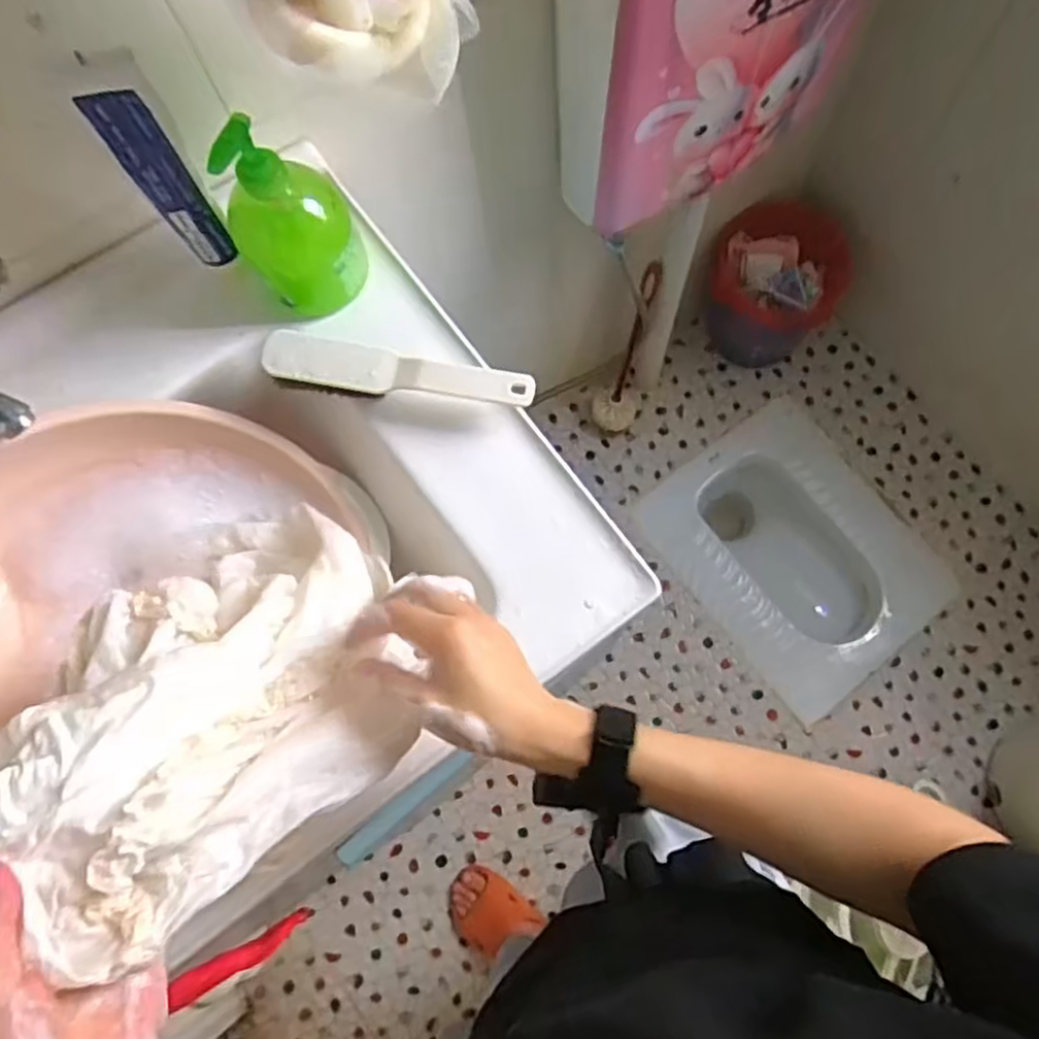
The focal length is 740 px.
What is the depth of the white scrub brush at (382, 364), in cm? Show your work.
Edges: (262, 350), (533, 401)
Physical span parallel to the image plane ≈ 20.9 cm
Apparent span = √((533 - 262)² + (401 - 350)²) = 276 px
Depth = focal length · physical span / apparent span = 740 · 20.9 / 276 = 56.0 cm
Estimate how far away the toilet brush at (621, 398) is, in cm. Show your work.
Edges: (662, 263), (596, 427)
Physical span parallel to the image plane ≈ 29.9 cm
Apparent span = √((662 - 596)² + (427 - 263)²) = 177 px
Depth = focal length · physical span / apparent span = 740 · 29.9 / 177 = 125.0 cm
